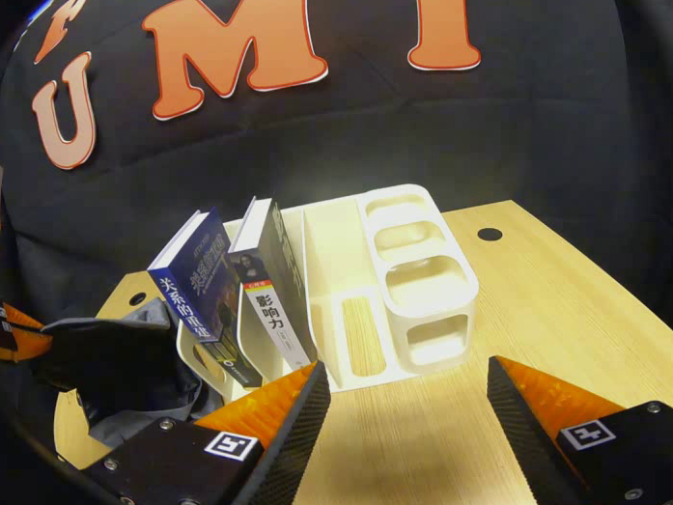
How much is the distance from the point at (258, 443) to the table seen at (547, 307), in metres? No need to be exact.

0.46

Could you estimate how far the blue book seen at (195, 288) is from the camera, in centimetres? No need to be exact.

31

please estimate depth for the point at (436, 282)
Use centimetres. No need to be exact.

33

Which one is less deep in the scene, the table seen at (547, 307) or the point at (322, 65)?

table seen at (547, 307)

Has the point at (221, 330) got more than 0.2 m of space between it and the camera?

yes

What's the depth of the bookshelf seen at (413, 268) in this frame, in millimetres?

345

